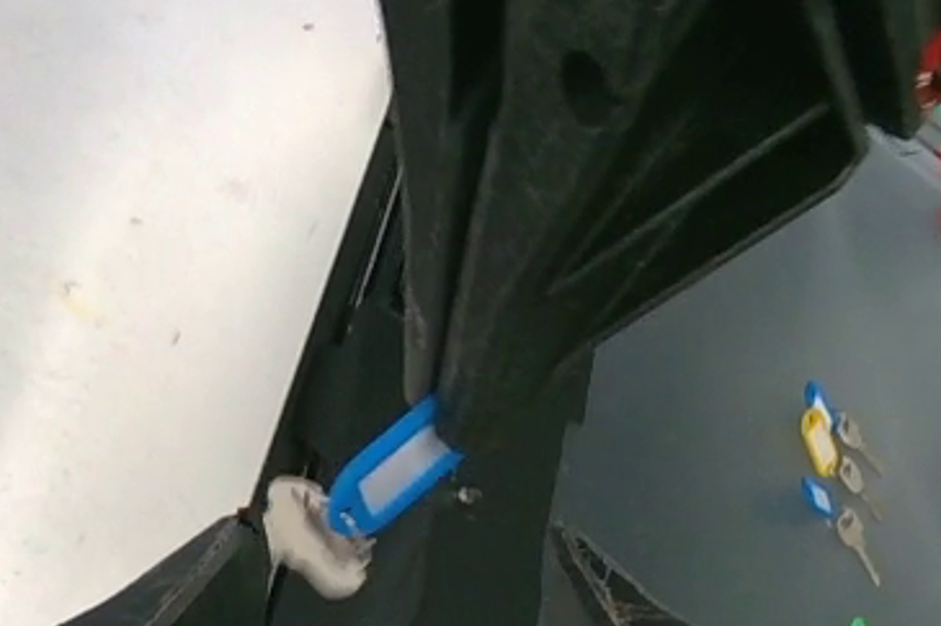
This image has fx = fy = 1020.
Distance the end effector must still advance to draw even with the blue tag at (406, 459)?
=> 0.9 inches.
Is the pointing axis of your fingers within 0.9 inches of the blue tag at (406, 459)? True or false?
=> True.
